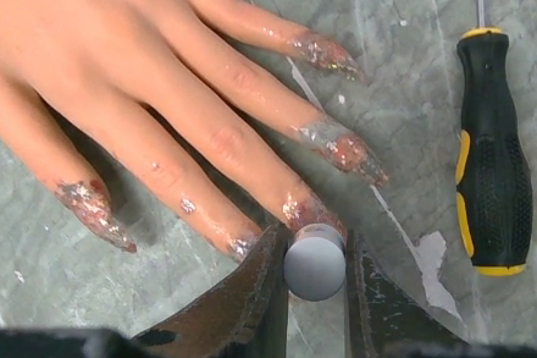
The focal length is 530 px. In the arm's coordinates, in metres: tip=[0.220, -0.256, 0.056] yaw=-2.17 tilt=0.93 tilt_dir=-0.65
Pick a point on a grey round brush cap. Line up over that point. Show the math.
Grey round brush cap: pixel (314, 258)
Where the gripper would land: (322, 241)
Gap right in the picture ≈ -0.003 m
Gap up in the picture ≈ -0.002 m
Picture right, in the arm's axes = (cos(yaw), sin(yaw)) = (cos(-2.17), sin(-2.17)) = (-0.564, -0.826)
Picture up, in the arm's axes = (-sin(yaw), cos(yaw)) = (0.826, -0.564)
Move = gap right · picture right + gap up · picture up = -0.003 · (-0.564, -0.826) + (-0.002) · (0.826, -0.564) = (0.000, 0.004) m
New position = tip + move = (0.220, -0.256) + (0.000, 0.004) = (0.220, -0.252) m
Distance to move = √(0.000² + 0.004²) = 0.004 m
Lined up before the move (within 0.02 m)? 0.004 < 0.02, so yes
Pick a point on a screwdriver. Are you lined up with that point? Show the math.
Screwdriver: pixel (494, 181)
Where the gripper would land: (322, 241)
Gap right in the picture ≈ 0.056 m
Gap up in the picture ≈ 0.019 m
Picture right, in the arm's axes = (cos(yaw), sin(yaw)) = (cos(-2.17), sin(-2.17)) = (-0.564, -0.826)
Picture up, in the arm's axes = (-sin(yaw), cos(yaw)) = (0.826, -0.564)
Move = gap right · picture right + gap up · picture up = 0.056 · (-0.564, -0.826) + 0.019 · (0.826, -0.564) = (-0.016, -0.057) m
New position = tip + move = (0.220, -0.256) + (-0.016, -0.057) = (0.204, -0.313) m
Distance to move = √((-0.016)² + (-0.057)²) = 0.059 m
Lined up (within 0.02 m)? 0.059 ≥ 0.02, so no
